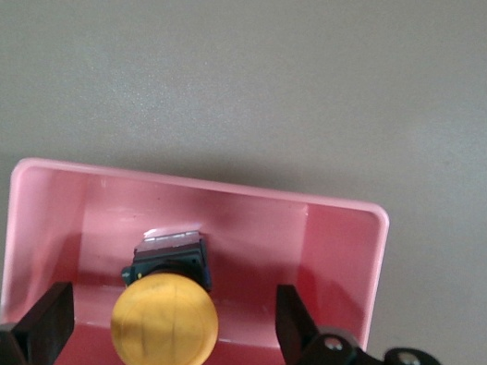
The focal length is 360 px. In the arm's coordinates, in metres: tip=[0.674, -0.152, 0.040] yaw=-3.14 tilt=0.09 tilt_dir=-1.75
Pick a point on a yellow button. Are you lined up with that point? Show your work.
Yellow button: at (164, 323)
Going straight down, the gripper lands at: (178, 294)
Offset right in the picture ≈ -0.003 m
Offset up in the picture ≈ 0.005 m, ignoring height (the point only appears below the landing spot because of the viewpoint)
Picture right, in the arm's axes = (cos(yaw), sin(yaw)) = (cos(-3.14), sin(-3.14)) = (-1.000, -0.002)
Picture up, in the arm's axes = (-sin(yaw), cos(yaw)) = (0.002, -1.000)
Move = offset right * picture right + offset up * picture up = -0.003 * (-1.000, -0.002) + 0.005 * (0.002, -1.000) = (0.003, -0.005) m
New position = tip + move = (0.674, -0.152) + (0.003, -0.005) = (0.677, -0.157) m
Length of the move = sqrt(0.003^2 + (-0.005)^2) = 0.006 m
Lined up (within 0.02 m)? 0.006 < 0.02, so yes
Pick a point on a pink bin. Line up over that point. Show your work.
Pink bin: at (250, 241)
Going straight down, the gripper lands at: (178, 294)
Offset right in the picture ≈ 0.040 m
Offset up in the picture ≈ 0.014 m
Picture right, in the arm's axes = (cos(yaw), sin(yaw)) = (cos(-3.14), sin(-3.14)) = (-1.000, -0.002)
Picture up, in the arm's axes = (-sin(yaw), cos(yaw)) = (0.002, -1.000)
Move = offset right * picture right + offset up * picture up = 0.040 * (-1.000, -0.002) + 0.014 * (0.002, -1.000) = (-0.040, -0.014) m
New position = tip + move = (0.674, -0.152) + (-0.040, -0.014) = (0.634, -0.166) m
Length of the move = sqrt((-0.040)^2 + (-0.014)^2) = 0.042 m
Lined up already (within 0.02 m)? 0.042 >= 0.02, so no
